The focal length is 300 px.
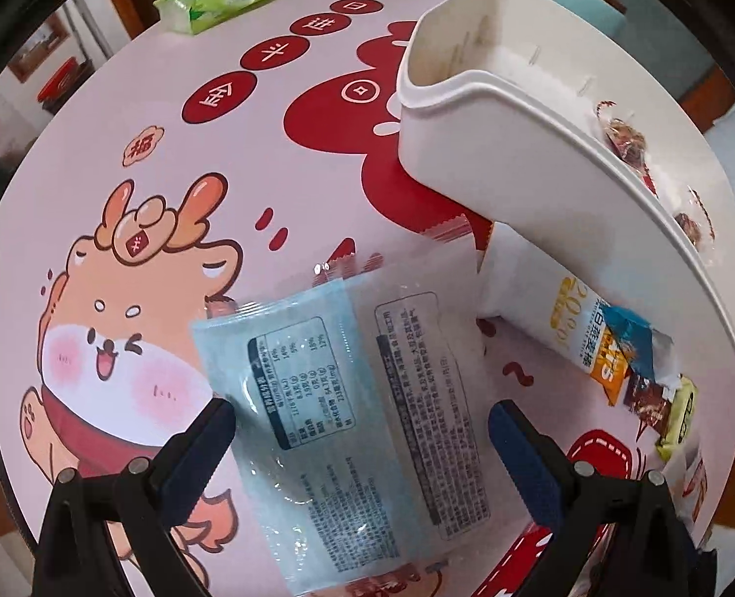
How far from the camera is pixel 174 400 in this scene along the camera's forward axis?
4.94 inches

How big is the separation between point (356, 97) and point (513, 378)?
7.85 inches

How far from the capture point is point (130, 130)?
6.34 inches

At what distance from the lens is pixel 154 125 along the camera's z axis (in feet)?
0.53

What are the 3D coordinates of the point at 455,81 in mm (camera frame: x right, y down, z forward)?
(30, -74, 80)

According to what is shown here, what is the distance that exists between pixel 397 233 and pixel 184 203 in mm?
125

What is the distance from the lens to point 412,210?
0.16m

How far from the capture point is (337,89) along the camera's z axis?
175mm

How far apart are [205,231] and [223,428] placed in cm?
10.5

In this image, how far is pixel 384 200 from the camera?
6.17 inches

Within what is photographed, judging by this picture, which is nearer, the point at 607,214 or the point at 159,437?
the point at 607,214

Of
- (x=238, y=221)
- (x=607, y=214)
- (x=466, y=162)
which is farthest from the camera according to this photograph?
(x=238, y=221)

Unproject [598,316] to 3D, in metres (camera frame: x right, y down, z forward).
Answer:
(0.128, 0.008, 0.131)

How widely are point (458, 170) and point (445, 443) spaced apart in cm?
11.8

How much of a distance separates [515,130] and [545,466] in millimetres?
109

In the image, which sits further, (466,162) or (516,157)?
(466,162)

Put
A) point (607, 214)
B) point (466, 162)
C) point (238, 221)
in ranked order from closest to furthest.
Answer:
point (607, 214), point (466, 162), point (238, 221)

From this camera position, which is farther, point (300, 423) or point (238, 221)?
point (238, 221)

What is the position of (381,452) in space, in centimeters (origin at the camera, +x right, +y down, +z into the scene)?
(0.6, 5.7, 10.3)

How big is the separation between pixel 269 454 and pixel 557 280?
0.15 m

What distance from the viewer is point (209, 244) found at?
14.4cm

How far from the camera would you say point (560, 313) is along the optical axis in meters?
0.13

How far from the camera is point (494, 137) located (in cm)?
9.6
